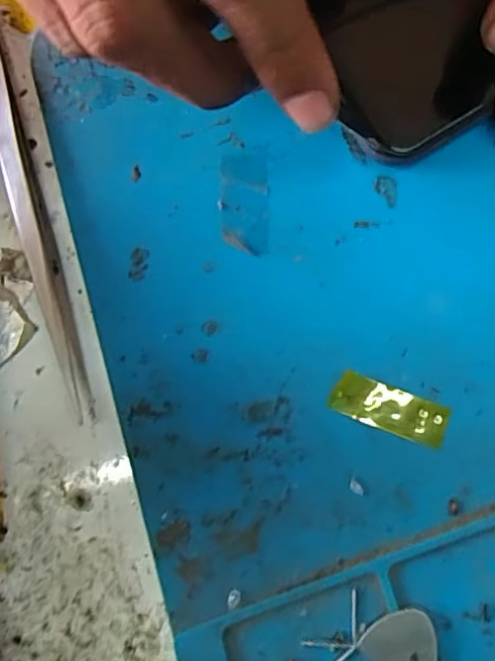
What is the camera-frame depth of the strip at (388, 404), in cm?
13.3
